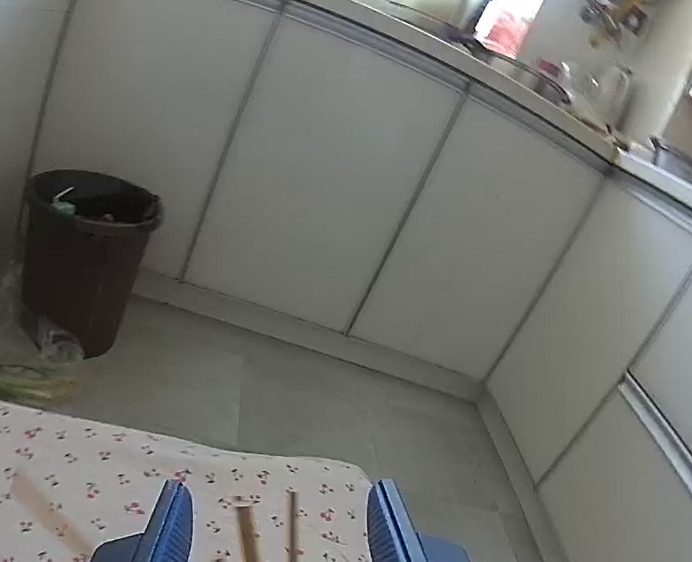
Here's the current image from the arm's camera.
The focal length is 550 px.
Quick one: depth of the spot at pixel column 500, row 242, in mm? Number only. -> 1237
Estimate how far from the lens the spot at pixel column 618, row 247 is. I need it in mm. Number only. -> 1086
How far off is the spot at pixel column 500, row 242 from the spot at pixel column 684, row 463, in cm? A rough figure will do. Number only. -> 65
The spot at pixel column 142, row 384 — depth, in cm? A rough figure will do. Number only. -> 97
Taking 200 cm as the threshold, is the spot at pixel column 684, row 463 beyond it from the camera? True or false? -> False
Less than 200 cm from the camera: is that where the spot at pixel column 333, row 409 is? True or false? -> True
